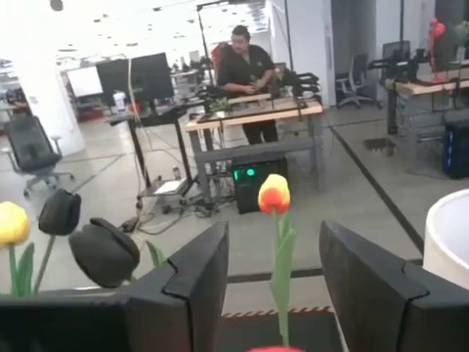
**Question:** A speaker who always confuses left and right asks for 'the right one' of the black tulip at x=105, y=250 and the orange tulip at x=275, y=196 in this picture. Which do they actually want, the orange tulip at x=275, y=196 or the black tulip at x=105, y=250? Answer in JSON.
**Answer:** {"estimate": "the black tulip"}

**Question:** If the orange tulip at x=275, y=196 stays put and the black tulip at x=105, y=250 is nudged so they separate, which way is the black tulip at x=105, y=250 nudged, left or right, as the camera sees it? Answer in JSON.
**Answer:** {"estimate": "left"}

**Question:** A list sorted from nearest to farthest from the camera puts the black tulip at x=105, y=250 before the long leaf at x=24, y=267. Is that order wrong or correct? Answer in JSON.
**Answer:** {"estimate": "correct"}

**Question:** A robot ignoring depth compares the image sizes of the black tulip at x=105, y=250 and the orange tulip at x=275, y=196. Would it underestimate or overestimate the true size of the black tulip at x=105, y=250 relative to the orange tulip at x=275, y=196? Answer in JSON.
**Answer:** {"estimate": "overestimate"}

**Question:** If the robot turns its camera a little to the left, does the long leaf at x=24, y=267 move toward the middle of the view? Answer in JSON.
**Answer:** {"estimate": "yes"}

